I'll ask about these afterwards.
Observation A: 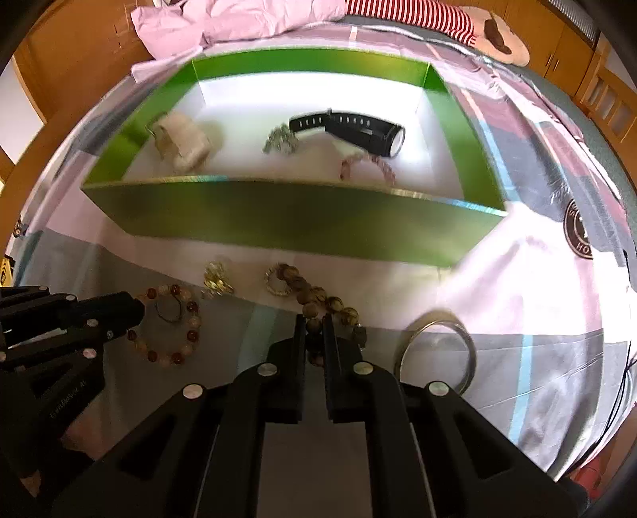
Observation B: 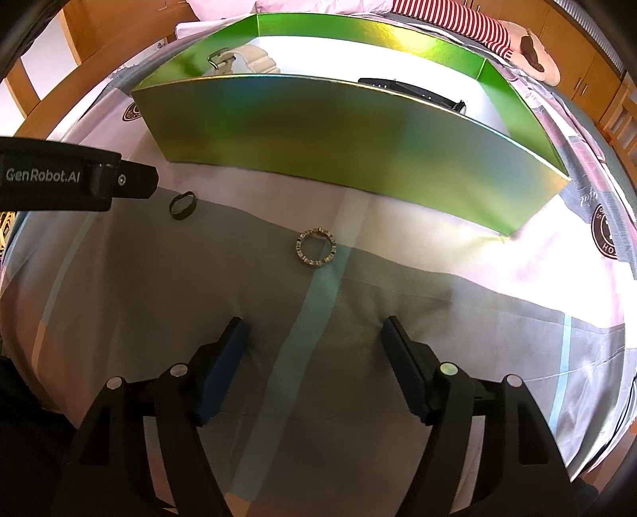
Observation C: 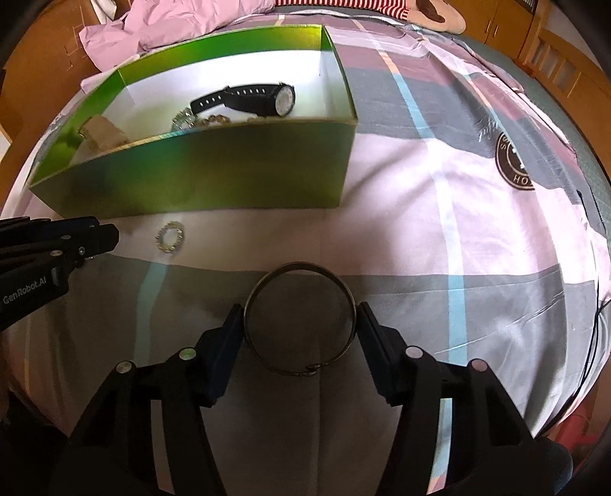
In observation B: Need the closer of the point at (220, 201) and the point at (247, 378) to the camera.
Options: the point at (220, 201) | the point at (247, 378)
the point at (247, 378)
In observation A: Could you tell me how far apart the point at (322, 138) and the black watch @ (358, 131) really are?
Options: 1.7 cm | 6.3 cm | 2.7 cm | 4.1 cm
4.1 cm
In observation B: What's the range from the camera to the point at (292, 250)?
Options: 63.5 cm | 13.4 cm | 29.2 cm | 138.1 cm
13.4 cm
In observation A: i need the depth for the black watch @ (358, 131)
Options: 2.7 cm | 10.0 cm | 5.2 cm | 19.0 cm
19.0 cm
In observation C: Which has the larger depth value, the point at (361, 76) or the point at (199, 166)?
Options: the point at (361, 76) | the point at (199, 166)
the point at (361, 76)
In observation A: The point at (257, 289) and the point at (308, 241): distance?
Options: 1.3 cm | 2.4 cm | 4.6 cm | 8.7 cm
4.6 cm
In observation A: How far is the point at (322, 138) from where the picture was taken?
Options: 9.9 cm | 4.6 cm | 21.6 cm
21.6 cm
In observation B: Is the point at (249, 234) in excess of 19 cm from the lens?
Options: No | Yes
No
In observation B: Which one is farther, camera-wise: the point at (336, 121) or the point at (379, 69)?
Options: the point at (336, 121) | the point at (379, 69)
the point at (379, 69)
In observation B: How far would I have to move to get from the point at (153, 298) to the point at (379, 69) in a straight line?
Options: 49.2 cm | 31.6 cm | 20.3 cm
31.6 cm
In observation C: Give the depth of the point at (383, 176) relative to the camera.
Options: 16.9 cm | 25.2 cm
16.9 cm
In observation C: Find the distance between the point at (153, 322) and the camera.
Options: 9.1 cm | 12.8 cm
12.8 cm
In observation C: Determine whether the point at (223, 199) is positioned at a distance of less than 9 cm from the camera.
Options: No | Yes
No
